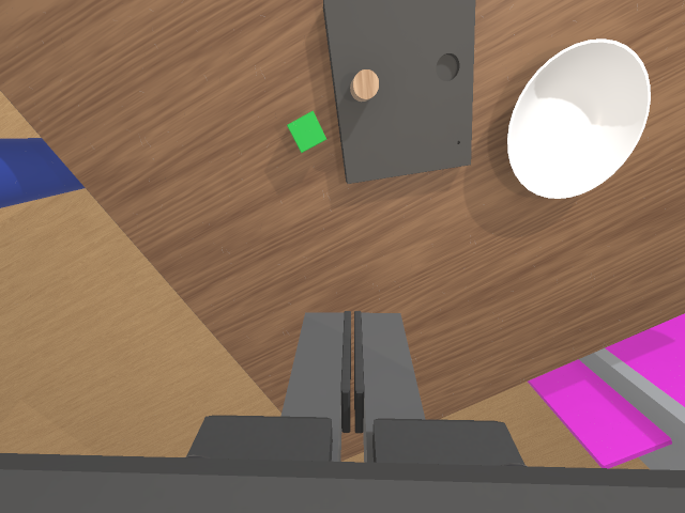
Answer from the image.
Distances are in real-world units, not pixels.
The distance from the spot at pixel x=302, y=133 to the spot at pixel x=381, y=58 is 11 cm.
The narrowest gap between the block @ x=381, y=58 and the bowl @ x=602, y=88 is 4 cm.
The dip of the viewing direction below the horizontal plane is 67°.
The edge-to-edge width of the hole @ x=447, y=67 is 3 cm.
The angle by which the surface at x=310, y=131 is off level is 0°.
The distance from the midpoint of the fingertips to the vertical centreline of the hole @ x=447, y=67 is 18 cm.
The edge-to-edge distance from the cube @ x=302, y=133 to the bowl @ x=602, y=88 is 21 cm.
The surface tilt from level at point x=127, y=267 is 0°.
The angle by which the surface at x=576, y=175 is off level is 43°.
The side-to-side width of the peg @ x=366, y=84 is 3 cm.
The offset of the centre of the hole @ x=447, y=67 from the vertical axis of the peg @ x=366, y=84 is 10 cm.
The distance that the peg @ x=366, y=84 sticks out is 3 cm.
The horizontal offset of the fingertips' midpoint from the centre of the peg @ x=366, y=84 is 11 cm.
